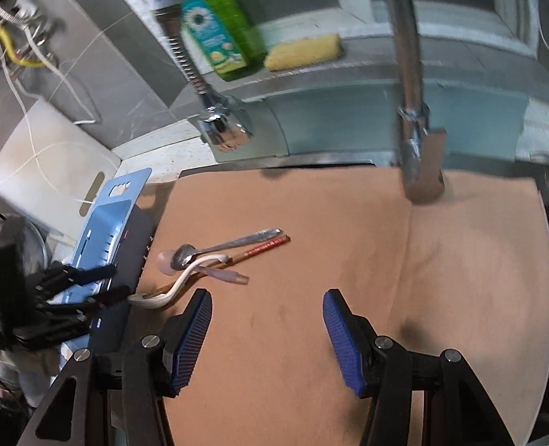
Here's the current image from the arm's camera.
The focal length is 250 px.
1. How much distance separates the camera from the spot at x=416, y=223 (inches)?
About 8.4 inches.
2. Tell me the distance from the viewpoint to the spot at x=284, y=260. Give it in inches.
About 9.9 inches.
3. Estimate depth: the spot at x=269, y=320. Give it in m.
About 0.226 metres.
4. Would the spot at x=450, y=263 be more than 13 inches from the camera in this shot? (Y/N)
N.
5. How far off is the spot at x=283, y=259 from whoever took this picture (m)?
About 0.252 metres.
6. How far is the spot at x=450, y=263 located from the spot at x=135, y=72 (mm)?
About 575 millimetres.
